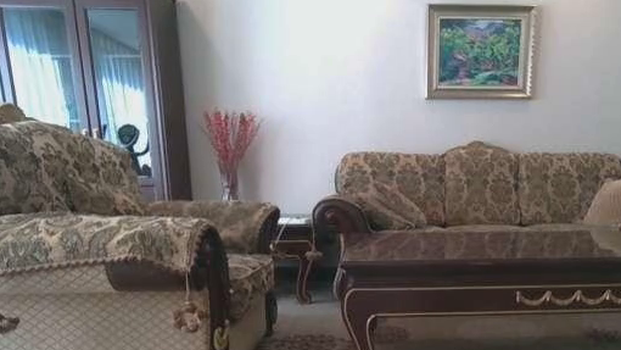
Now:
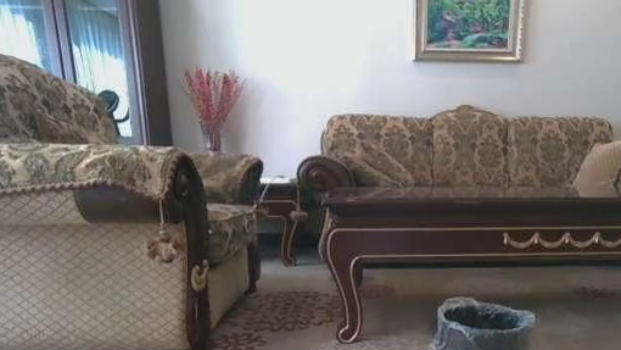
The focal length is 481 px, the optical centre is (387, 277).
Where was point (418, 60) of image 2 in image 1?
[430, 98]
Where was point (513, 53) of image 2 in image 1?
[523, 90]
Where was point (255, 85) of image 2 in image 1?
[271, 122]
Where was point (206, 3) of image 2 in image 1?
[224, 46]
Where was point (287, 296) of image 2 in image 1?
[304, 341]
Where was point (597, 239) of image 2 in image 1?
[608, 296]
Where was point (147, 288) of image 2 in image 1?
out of view
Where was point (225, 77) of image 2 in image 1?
[242, 117]
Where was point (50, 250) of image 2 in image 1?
[81, 314]
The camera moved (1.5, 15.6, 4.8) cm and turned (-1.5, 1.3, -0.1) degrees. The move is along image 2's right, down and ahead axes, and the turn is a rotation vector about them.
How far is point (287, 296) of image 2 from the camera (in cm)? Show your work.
Match in image 1: (304, 341)
Lens distortion: small
Corrected for the turn = (304, 341) rotated by (1.5, -1.3, 0.1) degrees = (293, 328)
Parallax in y = 328 - 296 = 32 px
Pixels from centre = 328 - 277 = 51 px
Depth = (focal length * move down - pixels from centre * move ahead) / parallax = (481 * 15.6 - 51 * 4.8) / 32 = (7503.6 - 244.8) / 32 = 7258.8 / 32 = 226.8 cm
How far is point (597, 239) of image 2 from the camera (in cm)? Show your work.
Match in image 1: (608, 296)
Lens distortion: small
Corrected for the turn = (608, 296) rotated by (1.5, -1.3, 0.1) degrees = (595, 284)
Parallax in y = 284 - 239 = 45 px
Pixels from centre = 284 - 277 = 7 px
Depth = (focal length * move down - pixels from centre * move ahead) / parallax = (481 * 15.6 - 7 * 4.8) / 45 = (7503.6 - 33.6) / 45 = 7470 / 45 = 166.0 cm
